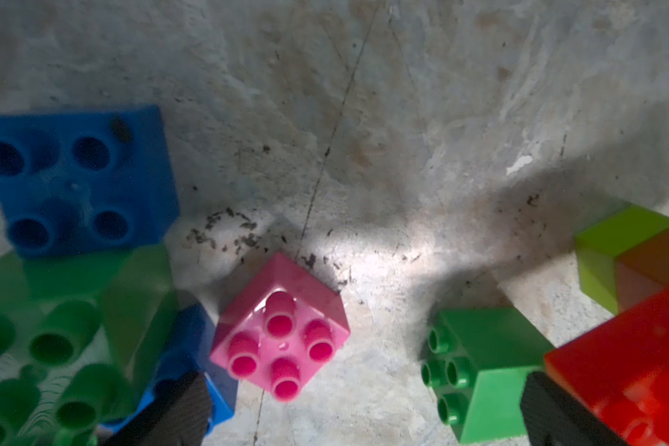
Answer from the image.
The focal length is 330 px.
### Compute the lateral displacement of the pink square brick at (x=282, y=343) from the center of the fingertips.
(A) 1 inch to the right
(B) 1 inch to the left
B

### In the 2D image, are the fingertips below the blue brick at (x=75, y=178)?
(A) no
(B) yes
B

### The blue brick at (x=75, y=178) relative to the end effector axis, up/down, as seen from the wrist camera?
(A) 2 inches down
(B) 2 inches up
B

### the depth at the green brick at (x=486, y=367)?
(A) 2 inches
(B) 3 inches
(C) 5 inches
C

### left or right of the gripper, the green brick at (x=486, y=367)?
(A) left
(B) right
B

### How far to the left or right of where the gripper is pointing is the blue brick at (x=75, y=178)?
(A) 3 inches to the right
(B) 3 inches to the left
B

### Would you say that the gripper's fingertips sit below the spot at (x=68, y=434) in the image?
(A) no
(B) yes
A

